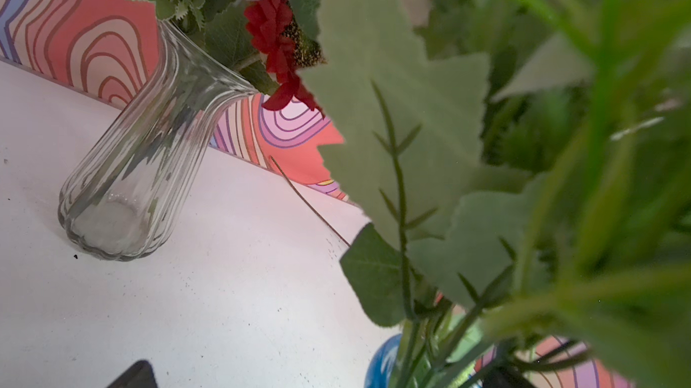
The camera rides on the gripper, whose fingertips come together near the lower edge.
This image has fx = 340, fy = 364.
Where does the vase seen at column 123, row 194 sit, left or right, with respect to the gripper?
Left.
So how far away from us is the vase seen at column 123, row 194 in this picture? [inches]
11.6 in.
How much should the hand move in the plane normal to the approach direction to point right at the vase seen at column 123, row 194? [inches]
Left: 6.7 in, then down: 1.9 in.
